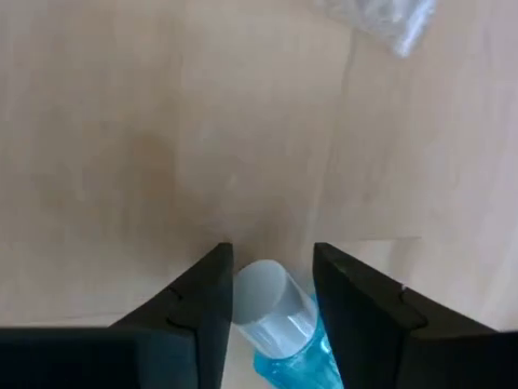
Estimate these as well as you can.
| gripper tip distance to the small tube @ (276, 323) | 0.021 m |
